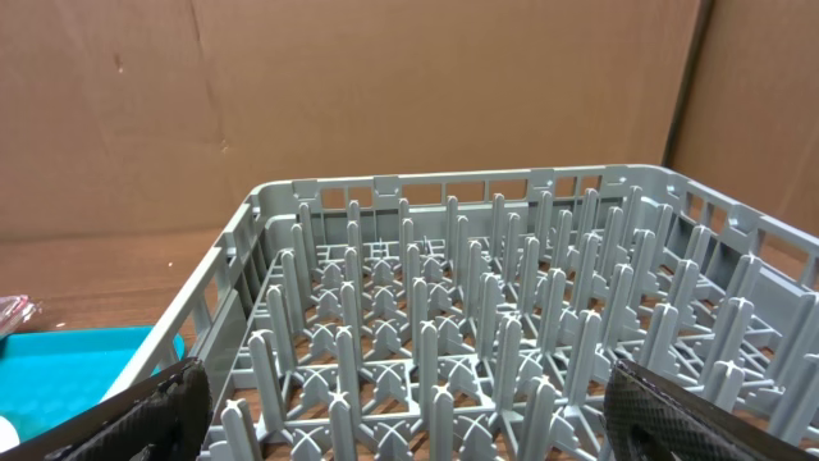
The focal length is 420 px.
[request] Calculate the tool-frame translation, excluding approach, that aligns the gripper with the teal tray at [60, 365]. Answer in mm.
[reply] left: 299, down: 183
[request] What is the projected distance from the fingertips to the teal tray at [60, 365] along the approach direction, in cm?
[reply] 20.0
